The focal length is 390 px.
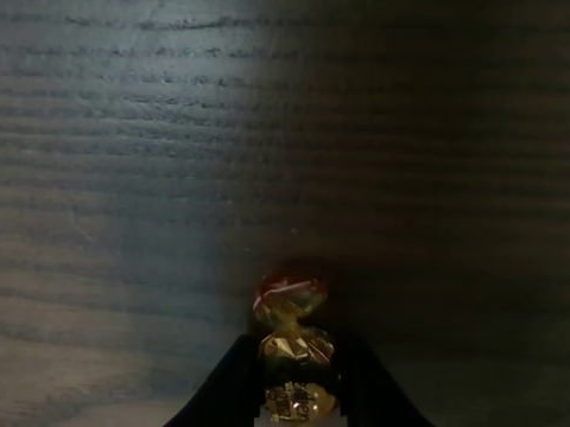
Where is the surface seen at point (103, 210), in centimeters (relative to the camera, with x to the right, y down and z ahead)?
(-4.0, -0.1, 9.0)

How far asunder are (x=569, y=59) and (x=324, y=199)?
0.054 m

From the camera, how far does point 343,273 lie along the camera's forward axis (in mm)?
89

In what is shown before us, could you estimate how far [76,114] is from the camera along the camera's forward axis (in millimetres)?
83

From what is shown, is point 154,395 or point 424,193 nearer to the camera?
point 424,193

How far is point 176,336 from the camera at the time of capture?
0.326 feet

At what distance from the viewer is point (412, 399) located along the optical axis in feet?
0.325

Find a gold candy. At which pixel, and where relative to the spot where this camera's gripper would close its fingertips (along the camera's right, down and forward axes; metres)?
[291,338], offset (-0.005, -0.004, -0.015)

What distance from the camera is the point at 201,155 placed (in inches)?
3.28

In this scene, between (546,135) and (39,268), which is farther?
(39,268)

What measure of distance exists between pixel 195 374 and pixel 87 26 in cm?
8.4

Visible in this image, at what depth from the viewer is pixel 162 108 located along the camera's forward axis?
3.18 inches

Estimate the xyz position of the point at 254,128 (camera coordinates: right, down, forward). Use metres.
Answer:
(-0.006, -0.017, 0.080)

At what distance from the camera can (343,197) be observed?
0.273ft

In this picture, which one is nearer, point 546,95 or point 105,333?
point 546,95

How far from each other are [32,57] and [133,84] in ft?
0.066

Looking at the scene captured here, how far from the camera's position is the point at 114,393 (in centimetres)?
10.7

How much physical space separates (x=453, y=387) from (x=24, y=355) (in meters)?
0.112
